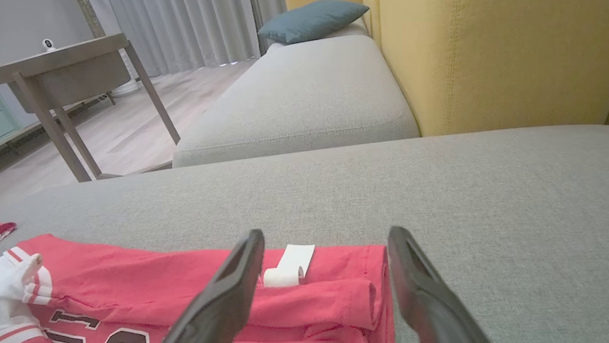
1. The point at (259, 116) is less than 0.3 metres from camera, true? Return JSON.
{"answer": false}
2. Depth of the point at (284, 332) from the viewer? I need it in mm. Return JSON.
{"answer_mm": 206}
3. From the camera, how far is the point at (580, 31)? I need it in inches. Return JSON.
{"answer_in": 17.9}
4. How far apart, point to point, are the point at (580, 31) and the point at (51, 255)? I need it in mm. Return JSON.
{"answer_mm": 767}
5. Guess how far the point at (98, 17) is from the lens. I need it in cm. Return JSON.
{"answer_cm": 351.8}
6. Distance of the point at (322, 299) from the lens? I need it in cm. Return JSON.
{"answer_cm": 19.1}
